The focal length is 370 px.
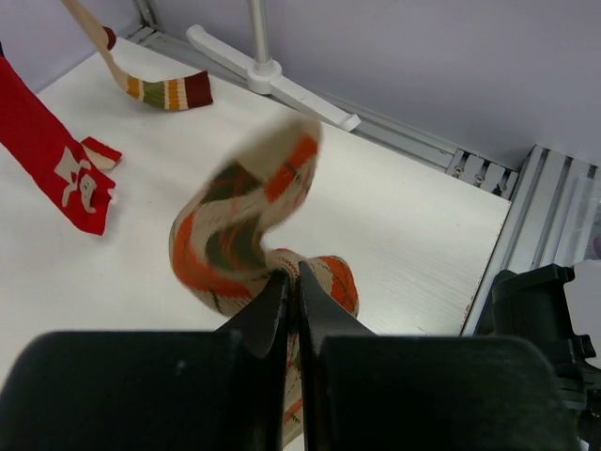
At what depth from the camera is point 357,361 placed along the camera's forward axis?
3.3 cm

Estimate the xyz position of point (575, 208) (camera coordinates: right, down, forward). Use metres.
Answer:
(0.336, -0.024, 0.448)

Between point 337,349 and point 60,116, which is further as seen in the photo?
point 60,116

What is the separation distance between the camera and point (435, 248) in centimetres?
42.6

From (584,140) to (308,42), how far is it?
0.408 metres

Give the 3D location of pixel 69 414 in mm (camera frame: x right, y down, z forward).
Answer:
(-19, 15, 30)

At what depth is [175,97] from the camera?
55.7cm

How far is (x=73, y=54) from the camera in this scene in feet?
2.063

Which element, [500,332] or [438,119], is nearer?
[500,332]

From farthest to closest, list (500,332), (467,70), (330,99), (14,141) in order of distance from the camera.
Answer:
(330,99) → (467,70) → (14,141) → (500,332)

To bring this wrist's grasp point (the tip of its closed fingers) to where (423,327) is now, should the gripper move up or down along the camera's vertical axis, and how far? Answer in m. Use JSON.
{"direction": "down", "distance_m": 0.085}

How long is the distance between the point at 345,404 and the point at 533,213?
501 mm

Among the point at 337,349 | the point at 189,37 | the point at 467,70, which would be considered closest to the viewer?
the point at 337,349

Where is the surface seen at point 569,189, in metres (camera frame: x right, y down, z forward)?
(0.340, -0.049, 0.463)

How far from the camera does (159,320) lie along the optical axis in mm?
388

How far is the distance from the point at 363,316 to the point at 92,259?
1.041 feet

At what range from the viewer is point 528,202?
458mm

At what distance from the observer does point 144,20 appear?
0.714m

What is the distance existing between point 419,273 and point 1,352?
1.466 feet

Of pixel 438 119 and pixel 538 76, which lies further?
pixel 438 119

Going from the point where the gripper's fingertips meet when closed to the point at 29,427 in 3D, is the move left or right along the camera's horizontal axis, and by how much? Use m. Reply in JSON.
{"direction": "left", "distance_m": 0.019}

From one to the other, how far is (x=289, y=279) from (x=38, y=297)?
0.407 meters

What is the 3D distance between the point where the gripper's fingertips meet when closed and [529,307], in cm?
19.2

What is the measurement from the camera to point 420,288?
0.401 metres

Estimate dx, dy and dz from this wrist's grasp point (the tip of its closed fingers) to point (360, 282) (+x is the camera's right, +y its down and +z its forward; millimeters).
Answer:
(68, 42, 257)

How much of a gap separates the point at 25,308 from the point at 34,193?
6.53 inches

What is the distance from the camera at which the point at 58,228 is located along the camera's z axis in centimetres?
45.1
